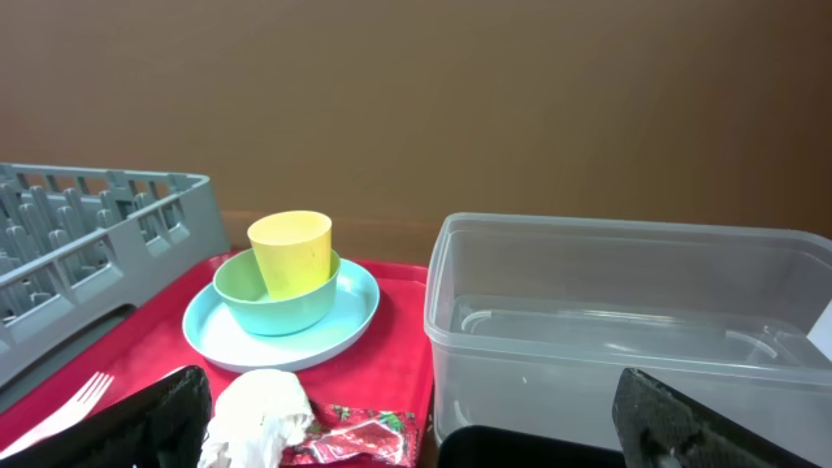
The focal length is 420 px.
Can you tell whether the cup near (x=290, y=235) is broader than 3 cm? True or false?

True

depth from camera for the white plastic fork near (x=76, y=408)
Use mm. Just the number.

310

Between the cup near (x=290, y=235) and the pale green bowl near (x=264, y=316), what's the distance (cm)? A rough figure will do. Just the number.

8

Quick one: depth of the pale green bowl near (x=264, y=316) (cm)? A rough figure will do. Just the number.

36

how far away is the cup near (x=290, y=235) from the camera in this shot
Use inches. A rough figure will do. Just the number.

15

